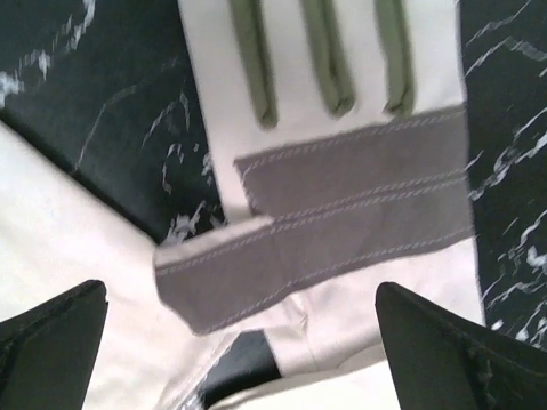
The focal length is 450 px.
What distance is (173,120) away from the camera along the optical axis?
22.1 cm

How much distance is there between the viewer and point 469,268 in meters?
0.264

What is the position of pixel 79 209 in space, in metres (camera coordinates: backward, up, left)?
(-0.209, -0.002, 0.093)

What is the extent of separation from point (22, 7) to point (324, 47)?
0.461ft

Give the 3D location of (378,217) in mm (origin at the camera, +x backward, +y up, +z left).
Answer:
(-253, -7, -58)

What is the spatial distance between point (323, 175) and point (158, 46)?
103 millimetres

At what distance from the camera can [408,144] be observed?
0.790 feet

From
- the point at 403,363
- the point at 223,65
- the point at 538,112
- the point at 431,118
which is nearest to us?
the point at 403,363

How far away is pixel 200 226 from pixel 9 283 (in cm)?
9.7

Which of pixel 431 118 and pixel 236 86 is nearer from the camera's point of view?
pixel 236 86

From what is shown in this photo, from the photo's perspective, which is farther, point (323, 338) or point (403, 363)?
point (323, 338)

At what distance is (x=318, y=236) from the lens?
0.244 metres

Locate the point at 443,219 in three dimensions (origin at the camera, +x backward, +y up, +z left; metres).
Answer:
(-0.254, -0.009, -0.094)

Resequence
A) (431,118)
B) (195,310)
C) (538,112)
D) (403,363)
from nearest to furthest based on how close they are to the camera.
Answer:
1. (403,363)
2. (195,310)
3. (431,118)
4. (538,112)

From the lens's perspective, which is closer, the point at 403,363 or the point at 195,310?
the point at 403,363

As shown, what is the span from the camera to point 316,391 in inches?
9.39

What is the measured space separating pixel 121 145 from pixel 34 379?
143mm

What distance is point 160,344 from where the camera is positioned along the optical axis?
0.744 feet

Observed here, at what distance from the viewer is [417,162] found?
9.61 inches

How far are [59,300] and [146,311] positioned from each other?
0.112m

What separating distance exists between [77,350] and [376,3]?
0.203 meters

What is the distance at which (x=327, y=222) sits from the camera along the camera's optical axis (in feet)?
0.802

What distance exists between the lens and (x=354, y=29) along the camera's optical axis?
0.225 metres
